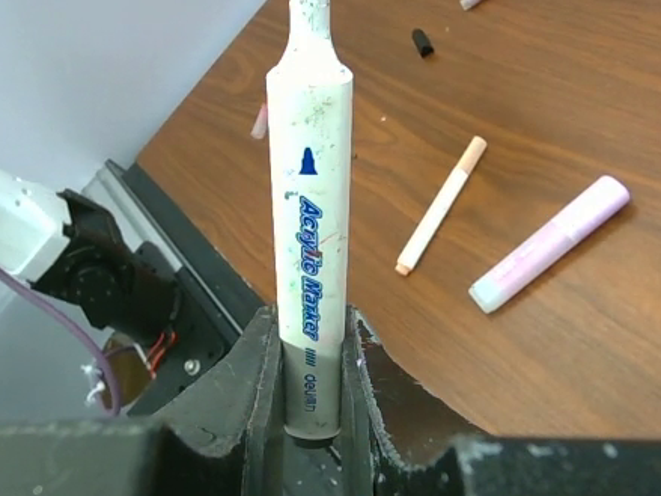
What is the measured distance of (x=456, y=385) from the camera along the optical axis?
0.390 metres

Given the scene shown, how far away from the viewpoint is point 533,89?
0.463 meters

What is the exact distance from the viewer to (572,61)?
1.492ft

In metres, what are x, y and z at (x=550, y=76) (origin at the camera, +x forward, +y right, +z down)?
(0.460, 0.170, -0.133)

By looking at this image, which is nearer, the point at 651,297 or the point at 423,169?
the point at 651,297

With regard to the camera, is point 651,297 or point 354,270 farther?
point 354,270

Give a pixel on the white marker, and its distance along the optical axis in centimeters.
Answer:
[309,181], 9.6 centimeters

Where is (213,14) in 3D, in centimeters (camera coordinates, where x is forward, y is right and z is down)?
(75.2, -15.0, -29.8)

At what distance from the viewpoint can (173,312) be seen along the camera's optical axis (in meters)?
0.545

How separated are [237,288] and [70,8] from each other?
38.9 centimetres

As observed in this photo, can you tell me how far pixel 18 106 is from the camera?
679 millimetres

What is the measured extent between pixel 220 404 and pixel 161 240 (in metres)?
0.578

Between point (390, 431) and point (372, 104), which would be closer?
point (390, 431)

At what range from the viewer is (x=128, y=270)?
492mm

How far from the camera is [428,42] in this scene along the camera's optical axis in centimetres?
54.2

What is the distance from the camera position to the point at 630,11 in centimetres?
44.7

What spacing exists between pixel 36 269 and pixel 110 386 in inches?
6.40

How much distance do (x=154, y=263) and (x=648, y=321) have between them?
45.6 cm
